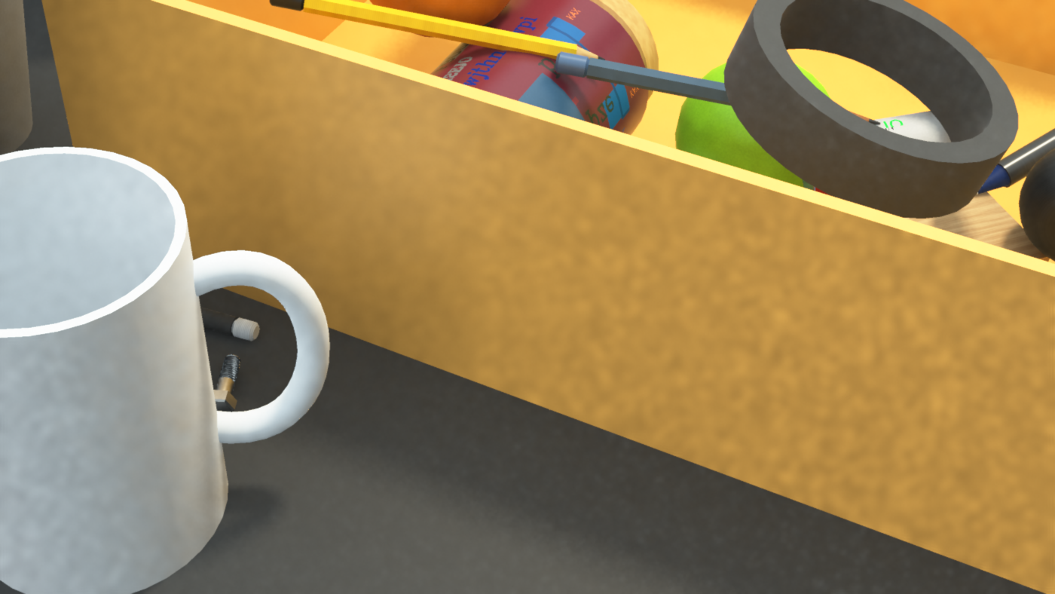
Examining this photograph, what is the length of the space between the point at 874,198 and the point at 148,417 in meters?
0.230

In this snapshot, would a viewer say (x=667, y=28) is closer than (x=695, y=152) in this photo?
No

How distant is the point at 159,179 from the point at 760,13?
0.199 metres

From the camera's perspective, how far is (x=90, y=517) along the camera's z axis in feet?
1.402

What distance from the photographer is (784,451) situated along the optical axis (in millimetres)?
479

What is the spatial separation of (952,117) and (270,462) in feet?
0.857

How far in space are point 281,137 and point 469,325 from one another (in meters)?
0.090

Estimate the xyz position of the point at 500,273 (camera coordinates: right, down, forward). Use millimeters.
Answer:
(-9, -8, 487)

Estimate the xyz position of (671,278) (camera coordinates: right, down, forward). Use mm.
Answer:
(44, -6, 455)

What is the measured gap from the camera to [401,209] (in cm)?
49.0

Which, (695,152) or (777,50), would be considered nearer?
(777,50)

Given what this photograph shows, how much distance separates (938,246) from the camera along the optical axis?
1.328ft

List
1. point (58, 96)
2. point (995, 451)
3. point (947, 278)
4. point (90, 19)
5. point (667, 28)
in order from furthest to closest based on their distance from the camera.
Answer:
point (667, 28) > point (58, 96) > point (90, 19) > point (995, 451) > point (947, 278)

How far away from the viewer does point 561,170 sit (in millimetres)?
449

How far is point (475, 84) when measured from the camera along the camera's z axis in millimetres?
521

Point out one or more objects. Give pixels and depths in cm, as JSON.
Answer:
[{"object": "mug", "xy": [118, 374], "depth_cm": 39.9}, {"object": "pencil", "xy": [433, 26], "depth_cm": 53.1}]

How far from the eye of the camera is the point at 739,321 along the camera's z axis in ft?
1.488

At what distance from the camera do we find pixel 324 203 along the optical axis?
505 millimetres
